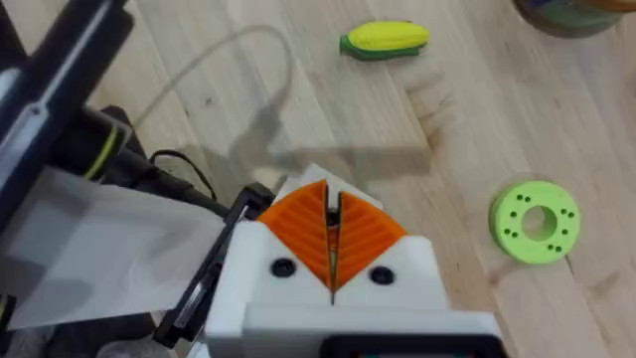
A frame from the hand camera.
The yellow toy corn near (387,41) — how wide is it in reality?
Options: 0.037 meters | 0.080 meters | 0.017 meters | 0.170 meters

0.037 meters

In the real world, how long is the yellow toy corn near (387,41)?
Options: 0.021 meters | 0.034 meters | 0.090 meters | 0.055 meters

0.090 meters

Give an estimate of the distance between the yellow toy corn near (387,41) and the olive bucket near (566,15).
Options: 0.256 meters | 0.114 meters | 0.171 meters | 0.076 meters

0.171 meters

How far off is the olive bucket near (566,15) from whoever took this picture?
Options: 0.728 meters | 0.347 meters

0.347 meters

